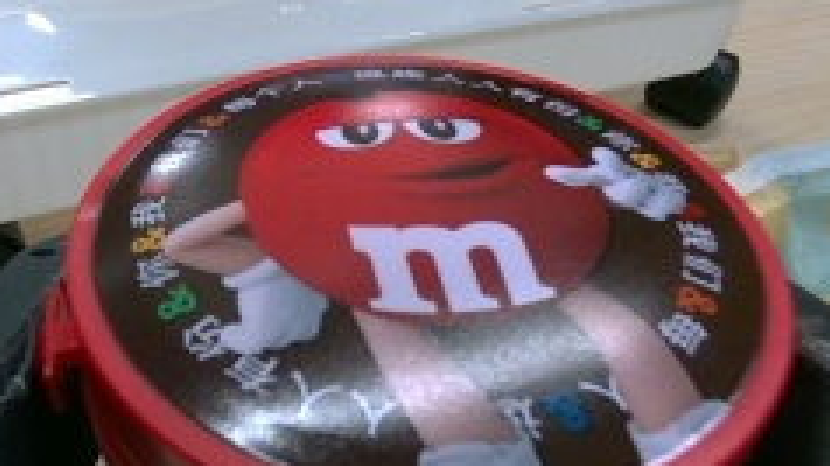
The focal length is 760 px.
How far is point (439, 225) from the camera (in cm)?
7.6
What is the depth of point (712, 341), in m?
0.07
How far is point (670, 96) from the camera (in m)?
0.33
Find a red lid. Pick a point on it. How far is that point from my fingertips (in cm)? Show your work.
Where the fingertips would meet: pixel (376, 271), depth ≈ 11.4 cm
Red lid: pixel (432, 299), depth ≈ 6.8 cm
Forward = object depth - fingertip depth = 6.8 - 11.4 = -4.6 cm
Right of the fingertips ≈ 0.1 cm
Down from the fingertips ≈ 0.0 cm
Total distance = √(forward² + right² + down²) = √((-4.6)² + 0.1² + 0.0²) = 4.6 cm
